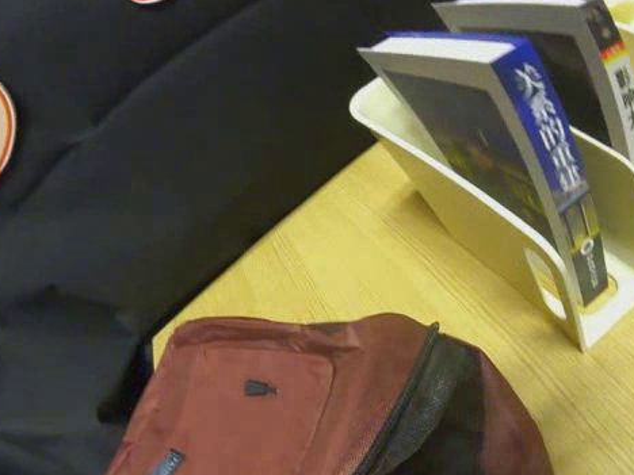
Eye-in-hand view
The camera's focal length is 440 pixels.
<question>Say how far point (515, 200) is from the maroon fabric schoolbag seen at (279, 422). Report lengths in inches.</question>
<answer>10.5 in.</answer>
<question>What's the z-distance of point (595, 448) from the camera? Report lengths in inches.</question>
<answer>9.0 in.</answer>
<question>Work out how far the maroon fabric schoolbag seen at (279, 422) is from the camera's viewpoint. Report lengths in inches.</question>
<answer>12.4 in.</answer>
